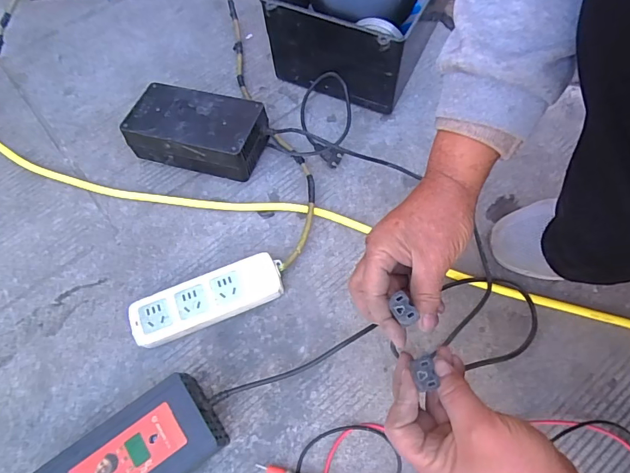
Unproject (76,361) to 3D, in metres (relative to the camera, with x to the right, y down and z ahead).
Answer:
(-0.269, 0.141, 0.486)

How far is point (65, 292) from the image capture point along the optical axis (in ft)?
1.699

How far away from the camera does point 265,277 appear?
48.4 cm

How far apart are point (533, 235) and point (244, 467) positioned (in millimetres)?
392

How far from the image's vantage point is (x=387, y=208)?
54.3 centimetres

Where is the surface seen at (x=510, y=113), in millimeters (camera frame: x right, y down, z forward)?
(139, -87, 305)

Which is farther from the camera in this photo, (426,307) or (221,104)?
(221,104)

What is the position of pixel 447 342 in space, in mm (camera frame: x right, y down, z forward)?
(145, 116, 471)

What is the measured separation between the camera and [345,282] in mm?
506

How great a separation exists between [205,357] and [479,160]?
0.351m

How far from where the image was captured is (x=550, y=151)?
0.557 m

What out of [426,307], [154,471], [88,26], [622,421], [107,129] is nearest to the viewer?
[426,307]

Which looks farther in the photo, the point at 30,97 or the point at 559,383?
the point at 30,97

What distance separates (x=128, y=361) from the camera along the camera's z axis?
1.587 feet

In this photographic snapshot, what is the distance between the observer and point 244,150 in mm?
520

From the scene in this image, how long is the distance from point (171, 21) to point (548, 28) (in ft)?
2.009

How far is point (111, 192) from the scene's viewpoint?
56.3 centimetres

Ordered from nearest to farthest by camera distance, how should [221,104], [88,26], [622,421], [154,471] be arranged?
[154,471] → [622,421] → [221,104] → [88,26]

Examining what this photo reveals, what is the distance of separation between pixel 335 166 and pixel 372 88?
0.372ft

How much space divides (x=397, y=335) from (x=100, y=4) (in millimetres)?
744

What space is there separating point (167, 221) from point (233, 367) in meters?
0.205

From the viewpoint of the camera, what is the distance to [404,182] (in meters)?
0.552

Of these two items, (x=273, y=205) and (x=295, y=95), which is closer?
(x=273, y=205)
